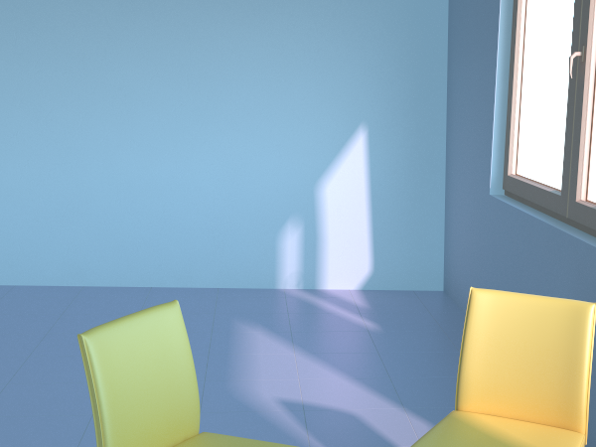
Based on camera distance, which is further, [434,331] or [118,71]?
[118,71]

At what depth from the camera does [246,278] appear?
17.4 feet

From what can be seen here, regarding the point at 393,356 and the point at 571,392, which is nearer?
the point at 571,392

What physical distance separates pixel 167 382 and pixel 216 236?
3.15 meters

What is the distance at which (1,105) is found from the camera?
514cm

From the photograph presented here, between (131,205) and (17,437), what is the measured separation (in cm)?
226

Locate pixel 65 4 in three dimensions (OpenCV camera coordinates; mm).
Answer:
(-1311, -1241, 5141)

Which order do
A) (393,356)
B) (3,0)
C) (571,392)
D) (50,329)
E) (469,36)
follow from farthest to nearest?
(3,0) > (469,36) > (50,329) > (393,356) > (571,392)

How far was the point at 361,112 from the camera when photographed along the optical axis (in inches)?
207

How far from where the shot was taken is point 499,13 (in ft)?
13.7

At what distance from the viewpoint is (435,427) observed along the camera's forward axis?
2.24 meters

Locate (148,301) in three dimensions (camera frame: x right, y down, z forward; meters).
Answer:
(-0.82, 0.43, 4.98)

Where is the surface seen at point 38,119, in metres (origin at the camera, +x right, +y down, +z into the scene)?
(-1.46, -0.59, 5.15)

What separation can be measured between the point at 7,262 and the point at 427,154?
100.0 inches

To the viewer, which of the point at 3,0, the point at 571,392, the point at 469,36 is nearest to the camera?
the point at 571,392

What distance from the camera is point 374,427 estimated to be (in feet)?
10.5

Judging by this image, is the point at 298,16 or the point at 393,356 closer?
the point at 393,356

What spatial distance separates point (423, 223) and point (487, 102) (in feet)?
3.70

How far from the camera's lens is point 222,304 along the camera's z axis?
4931mm

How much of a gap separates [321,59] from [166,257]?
1487 mm

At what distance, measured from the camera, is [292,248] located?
5.27 m

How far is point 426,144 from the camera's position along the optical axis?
5.28 metres

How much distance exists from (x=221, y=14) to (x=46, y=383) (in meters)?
2.48
